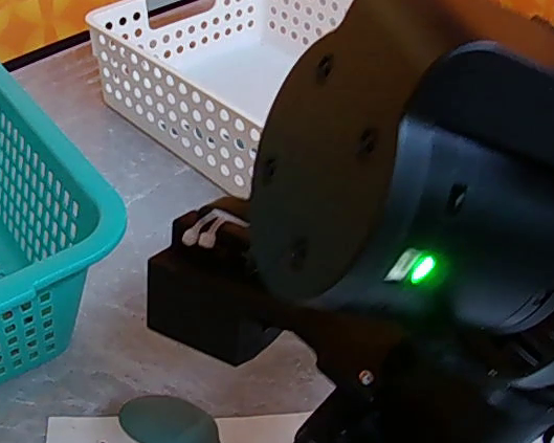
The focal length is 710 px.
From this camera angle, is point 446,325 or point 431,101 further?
point 446,325

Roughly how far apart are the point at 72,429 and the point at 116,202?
0.126 metres

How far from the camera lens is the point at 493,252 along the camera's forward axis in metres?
0.129

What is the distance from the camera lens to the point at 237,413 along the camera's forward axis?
1.231 feet

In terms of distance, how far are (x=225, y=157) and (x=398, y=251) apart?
37.2cm

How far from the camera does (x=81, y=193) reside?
13.67 inches

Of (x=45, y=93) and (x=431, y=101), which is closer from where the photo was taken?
(x=431, y=101)

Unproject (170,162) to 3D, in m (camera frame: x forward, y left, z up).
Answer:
(0.535, 0.081, 0.045)

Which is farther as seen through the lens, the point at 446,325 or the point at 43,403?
the point at 43,403

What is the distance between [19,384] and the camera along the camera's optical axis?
0.373 meters

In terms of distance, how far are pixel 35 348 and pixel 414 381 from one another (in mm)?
233

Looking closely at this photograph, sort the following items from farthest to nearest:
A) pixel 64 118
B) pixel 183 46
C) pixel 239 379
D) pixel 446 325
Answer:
pixel 183 46 > pixel 64 118 > pixel 239 379 > pixel 446 325

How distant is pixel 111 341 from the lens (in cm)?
40.4

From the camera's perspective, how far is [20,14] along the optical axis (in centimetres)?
63.8

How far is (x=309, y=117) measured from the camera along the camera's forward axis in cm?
14.5

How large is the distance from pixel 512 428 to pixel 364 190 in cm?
10.2

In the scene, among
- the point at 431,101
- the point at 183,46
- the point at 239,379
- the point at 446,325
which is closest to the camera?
the point at 431,101

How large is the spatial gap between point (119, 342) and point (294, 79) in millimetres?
287

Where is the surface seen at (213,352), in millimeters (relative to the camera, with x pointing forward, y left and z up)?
(244, 22, -46)

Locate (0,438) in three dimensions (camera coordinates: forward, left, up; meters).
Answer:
(0.346, 0.146, -0.119)

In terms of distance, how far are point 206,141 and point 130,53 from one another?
93 millimetres

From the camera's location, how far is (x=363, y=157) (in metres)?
0.124

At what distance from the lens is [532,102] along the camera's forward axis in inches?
4.65
